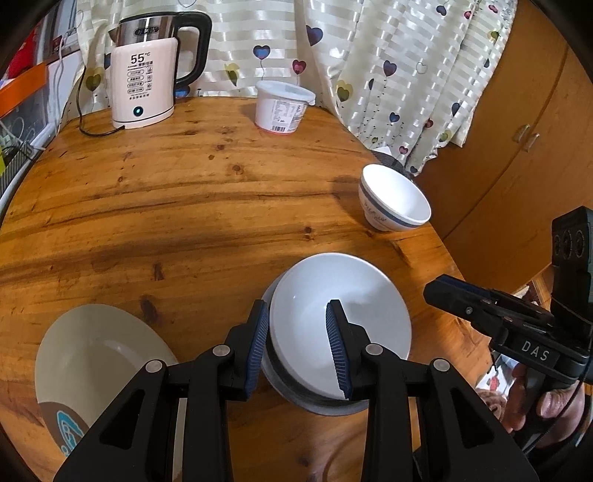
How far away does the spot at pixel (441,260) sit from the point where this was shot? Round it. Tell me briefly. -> Estimated at 32 cm.
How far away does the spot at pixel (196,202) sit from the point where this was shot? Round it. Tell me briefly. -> Estimated at 25 cm.
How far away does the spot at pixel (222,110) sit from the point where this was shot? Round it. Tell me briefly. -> Estimated at 43 cm.
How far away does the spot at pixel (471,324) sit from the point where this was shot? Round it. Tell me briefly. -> Estimated at 12 cm.
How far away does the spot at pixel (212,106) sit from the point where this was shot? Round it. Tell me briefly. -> Estimated at 43 cm.
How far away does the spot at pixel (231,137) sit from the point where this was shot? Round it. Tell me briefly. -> Estimated at 36 cm.
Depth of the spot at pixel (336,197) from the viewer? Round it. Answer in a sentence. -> The spot at pixel (336,197) sits about 33 cm away.
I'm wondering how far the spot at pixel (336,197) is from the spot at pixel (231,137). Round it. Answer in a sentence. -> It's about 21 cm.
